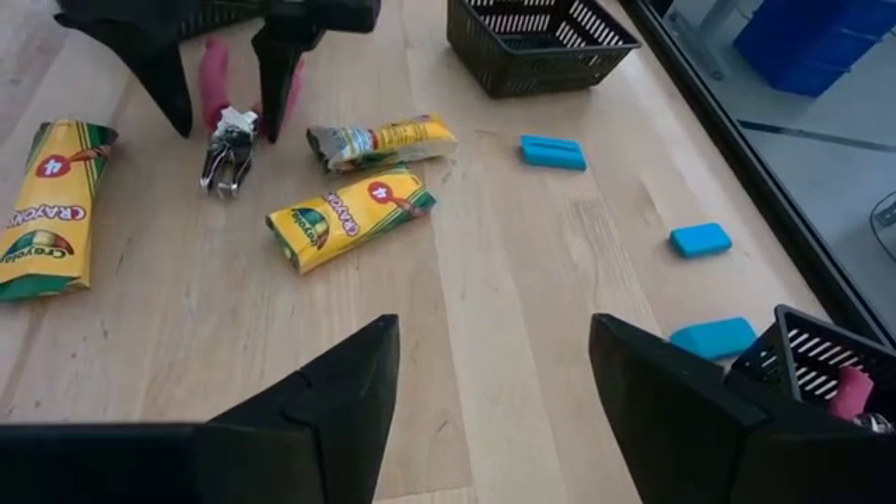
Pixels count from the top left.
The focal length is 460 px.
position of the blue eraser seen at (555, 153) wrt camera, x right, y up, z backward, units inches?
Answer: (3.2, 3.1, -13.8)
